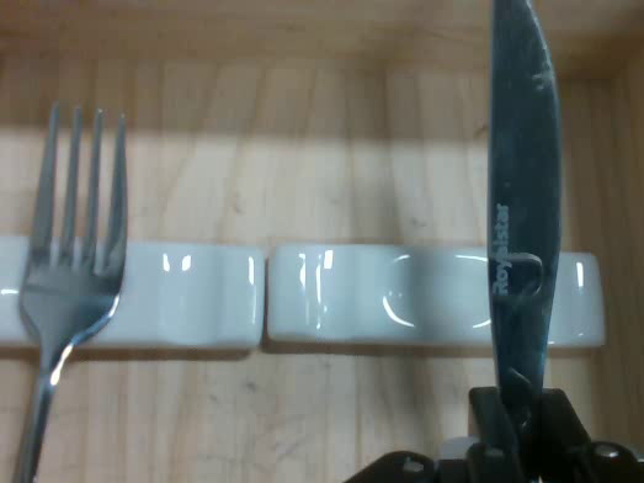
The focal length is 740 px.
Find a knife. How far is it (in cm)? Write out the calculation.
Position in the image: (522, 222)
Edge pixels: (488, 214), (560, 214)
Span in pixels = 560 - 488 = 72 px
True span ≈ 1.7 cm
Depth = focal length · true span / span in pixels = 740 · 1.7 / 72 = 17.5 cm
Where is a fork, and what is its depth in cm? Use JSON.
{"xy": [68, 284], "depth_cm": 22.6}
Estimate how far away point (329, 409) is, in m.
0.24
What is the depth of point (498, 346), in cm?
17.9
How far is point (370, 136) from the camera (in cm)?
27.2
